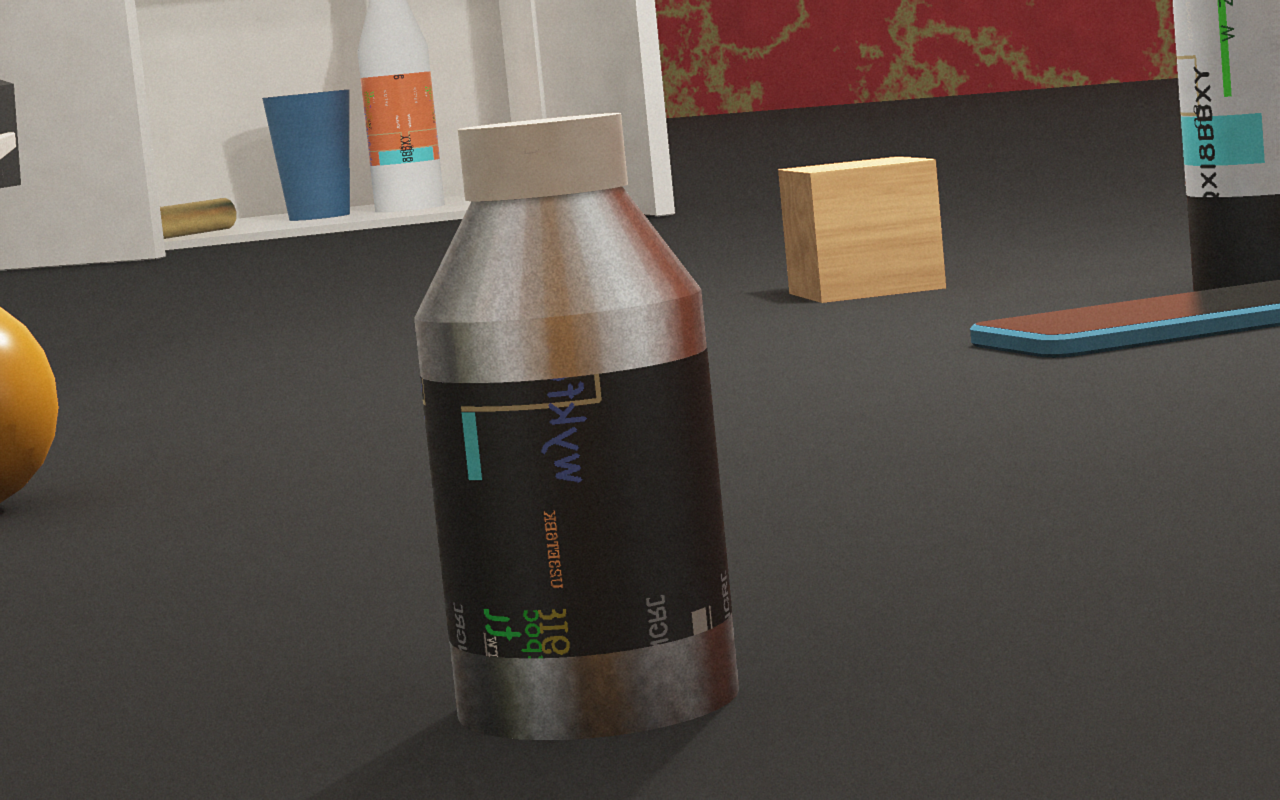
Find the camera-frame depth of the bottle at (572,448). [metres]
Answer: 0.459 m
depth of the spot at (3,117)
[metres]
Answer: 1.283 m
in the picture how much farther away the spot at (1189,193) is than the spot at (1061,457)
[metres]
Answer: 0.359 m
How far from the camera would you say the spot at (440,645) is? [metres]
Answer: 0.554 m
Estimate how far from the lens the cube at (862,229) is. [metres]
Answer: 1.185 m
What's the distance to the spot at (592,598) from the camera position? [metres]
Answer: 0.463 m
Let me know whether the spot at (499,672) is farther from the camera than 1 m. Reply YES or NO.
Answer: NO
